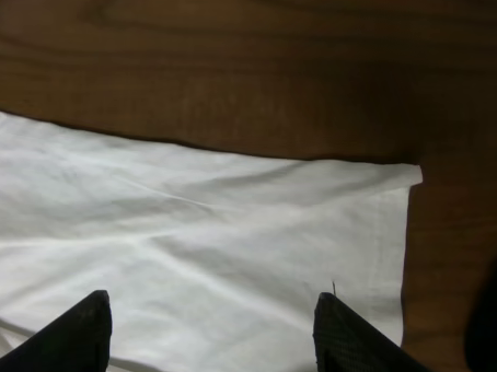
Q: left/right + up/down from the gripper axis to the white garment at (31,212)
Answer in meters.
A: It's 0.149 meters to the left and 0.065 meters down.
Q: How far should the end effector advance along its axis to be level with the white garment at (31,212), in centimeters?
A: About 18.0 centimeters, forward only.
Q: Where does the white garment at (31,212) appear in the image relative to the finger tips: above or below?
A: The white garment at (31,212) appears above the finger tips in the image.
